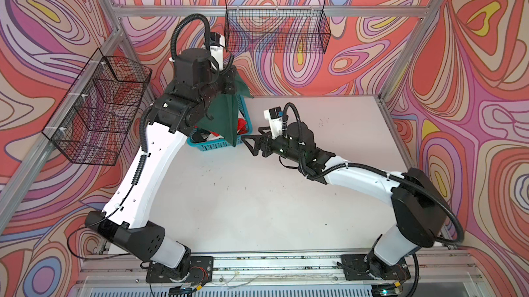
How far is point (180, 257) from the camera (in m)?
0.633
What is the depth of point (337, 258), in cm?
78.3
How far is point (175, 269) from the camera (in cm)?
62.3
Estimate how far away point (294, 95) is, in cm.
128.9
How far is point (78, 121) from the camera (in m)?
0.717
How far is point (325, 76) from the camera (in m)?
1.202
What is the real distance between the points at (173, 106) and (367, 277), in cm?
75.4
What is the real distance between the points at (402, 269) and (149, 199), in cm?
77.6
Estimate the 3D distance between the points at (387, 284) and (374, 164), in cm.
42.6
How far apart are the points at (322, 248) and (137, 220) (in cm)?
61.8
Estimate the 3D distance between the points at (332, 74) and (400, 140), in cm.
44.4
